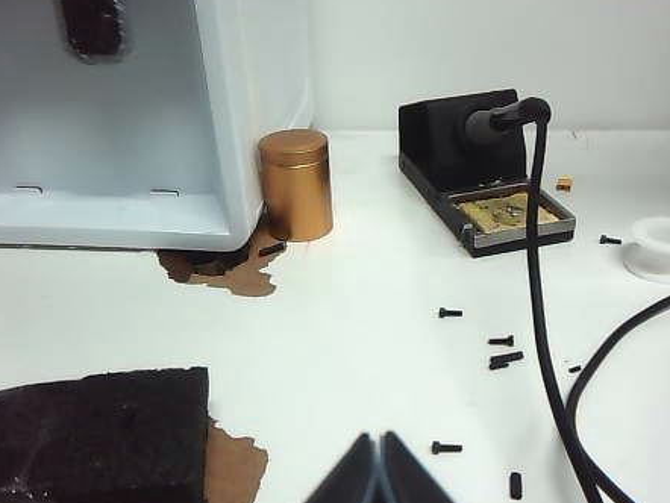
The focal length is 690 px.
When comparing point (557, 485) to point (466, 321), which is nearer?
point (557, 485)

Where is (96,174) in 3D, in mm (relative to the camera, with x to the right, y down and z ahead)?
(-168, -54, 497)

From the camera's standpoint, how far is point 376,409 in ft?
1.061

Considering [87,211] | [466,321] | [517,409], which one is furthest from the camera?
[87,211]

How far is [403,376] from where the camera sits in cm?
34.3

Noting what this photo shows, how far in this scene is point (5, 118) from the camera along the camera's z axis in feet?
1.574

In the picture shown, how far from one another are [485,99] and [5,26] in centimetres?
31.2

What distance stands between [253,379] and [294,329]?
0.145 feet

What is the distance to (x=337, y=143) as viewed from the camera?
631 mm

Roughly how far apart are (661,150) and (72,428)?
510 mm

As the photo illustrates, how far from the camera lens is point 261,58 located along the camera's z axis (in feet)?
1.534

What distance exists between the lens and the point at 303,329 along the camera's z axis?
1.251ft

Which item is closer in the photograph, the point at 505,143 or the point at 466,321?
the point at 466,321

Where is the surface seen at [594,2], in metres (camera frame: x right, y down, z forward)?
(0.219, -0.210, 0.581)

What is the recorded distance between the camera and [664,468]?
283 mm

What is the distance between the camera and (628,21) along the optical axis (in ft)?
1.921

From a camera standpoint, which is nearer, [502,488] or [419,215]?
[502,488]

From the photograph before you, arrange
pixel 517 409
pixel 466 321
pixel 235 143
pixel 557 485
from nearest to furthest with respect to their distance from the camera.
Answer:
pixel 557 485 < pixel 517 409 < pixel 466 321 < pixel 235 143

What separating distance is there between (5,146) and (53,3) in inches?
4.92

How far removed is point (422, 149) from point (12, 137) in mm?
286

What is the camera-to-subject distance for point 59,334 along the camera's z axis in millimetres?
393

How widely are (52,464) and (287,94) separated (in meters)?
0.346

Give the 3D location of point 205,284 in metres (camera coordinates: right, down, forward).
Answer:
(-0.080, 0.020, 0.429)
